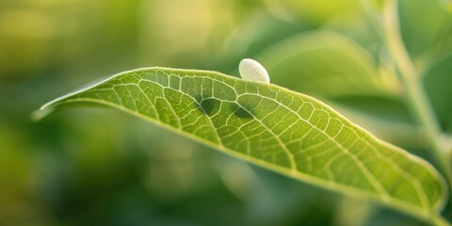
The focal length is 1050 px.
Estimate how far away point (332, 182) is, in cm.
6.9
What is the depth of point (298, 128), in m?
0.062
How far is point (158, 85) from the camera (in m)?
0.059
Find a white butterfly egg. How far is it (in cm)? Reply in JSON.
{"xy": [253, 71], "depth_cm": 5.7}
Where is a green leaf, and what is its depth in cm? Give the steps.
Position in the image: (273, 133)
Opposite edges: (41, 107), (445, 189)
Apparent size = √((445 - 41)² + (189 - 107)²) = 412 px
Physical size ≈ 2.5 cm
Depth = focal length × physical size / apparent size = 1050 × 2.5 / 412 = 6.4 cm
